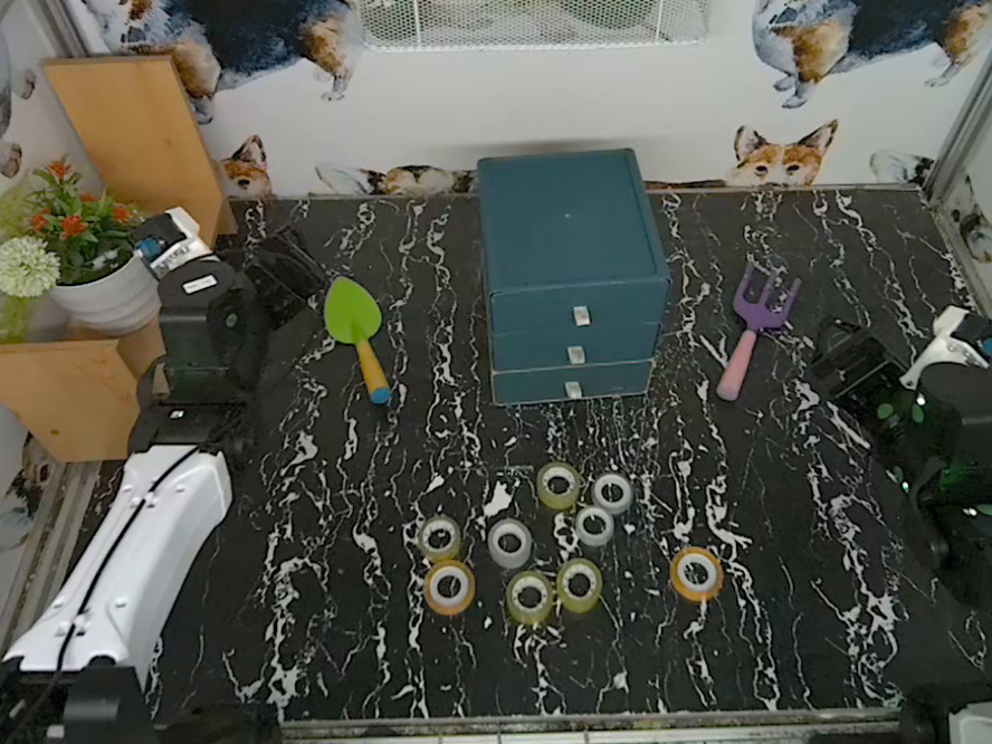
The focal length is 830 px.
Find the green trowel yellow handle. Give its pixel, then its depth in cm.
(351, 314), 110.3 cm
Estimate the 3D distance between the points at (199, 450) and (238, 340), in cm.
9.7
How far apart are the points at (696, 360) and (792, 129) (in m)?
0.392
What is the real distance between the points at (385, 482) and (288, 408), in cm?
15.7
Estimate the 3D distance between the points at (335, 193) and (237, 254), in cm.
17.7
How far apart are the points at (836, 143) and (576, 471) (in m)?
0.646
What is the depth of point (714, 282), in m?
1.143
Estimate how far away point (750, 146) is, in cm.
123.0
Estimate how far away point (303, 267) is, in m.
0.759
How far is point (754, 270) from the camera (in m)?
1.143
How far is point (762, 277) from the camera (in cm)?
113.5
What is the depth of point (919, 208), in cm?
123.1
